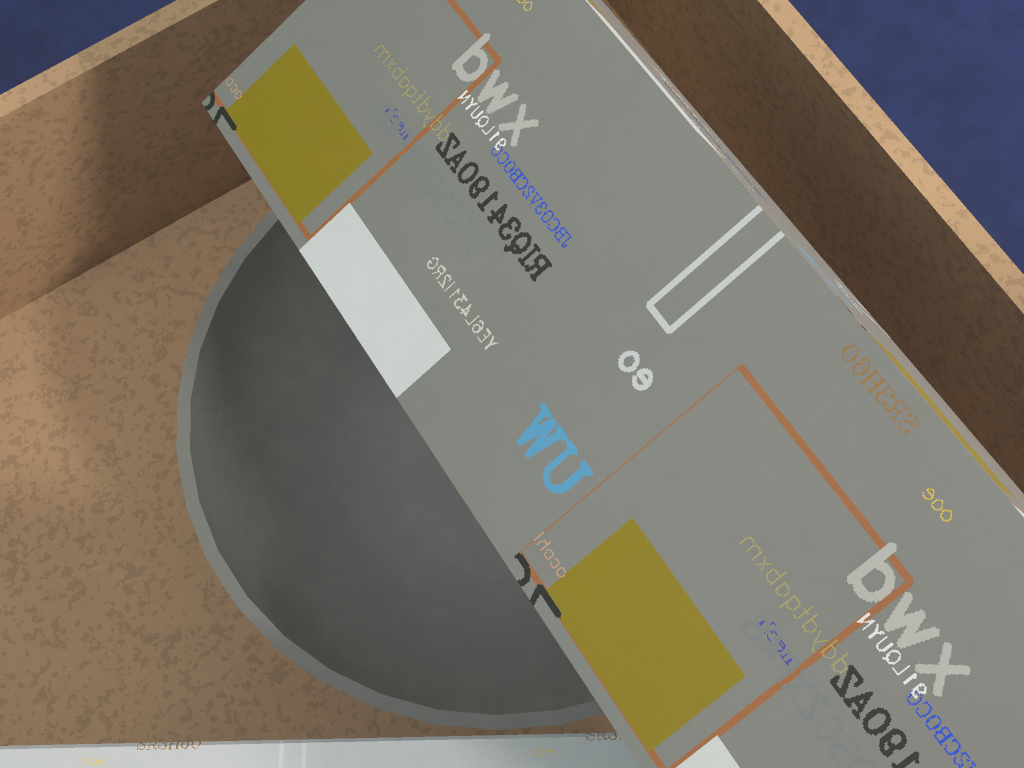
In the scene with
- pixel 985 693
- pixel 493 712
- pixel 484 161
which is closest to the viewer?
pixel 985 693

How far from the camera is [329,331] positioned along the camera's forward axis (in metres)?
0.398

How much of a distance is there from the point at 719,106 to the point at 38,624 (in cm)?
21.3

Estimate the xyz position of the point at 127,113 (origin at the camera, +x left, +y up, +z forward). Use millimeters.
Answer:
(91, 64, 388)

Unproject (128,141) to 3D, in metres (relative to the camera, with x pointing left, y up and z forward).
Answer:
(0.093, 0.059, 0.397)

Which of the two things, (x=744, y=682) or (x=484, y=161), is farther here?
(x=484, y=161)

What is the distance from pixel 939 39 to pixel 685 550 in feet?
0.793

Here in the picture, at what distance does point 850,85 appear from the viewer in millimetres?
352

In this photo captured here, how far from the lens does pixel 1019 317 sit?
1.087 ft

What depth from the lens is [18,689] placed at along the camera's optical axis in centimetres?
38.8

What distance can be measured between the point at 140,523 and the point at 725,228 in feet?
0.649

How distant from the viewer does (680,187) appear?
0.872 feet

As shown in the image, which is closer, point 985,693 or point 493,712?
point 985,693

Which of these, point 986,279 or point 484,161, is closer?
point 484,161

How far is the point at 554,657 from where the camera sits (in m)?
0.366

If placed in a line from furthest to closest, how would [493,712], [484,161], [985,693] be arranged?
[493,712] → [484,161] → [985,693]

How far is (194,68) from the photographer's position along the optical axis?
0.388 meters

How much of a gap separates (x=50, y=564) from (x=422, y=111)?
17.2cm

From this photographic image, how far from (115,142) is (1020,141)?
23.2 centimetres

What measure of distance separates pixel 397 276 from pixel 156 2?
217 mm

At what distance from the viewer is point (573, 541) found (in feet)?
0.857

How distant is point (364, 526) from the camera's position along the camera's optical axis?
391 millimetres

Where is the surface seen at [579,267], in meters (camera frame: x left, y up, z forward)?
(-0.011, 0.019, 0.271)
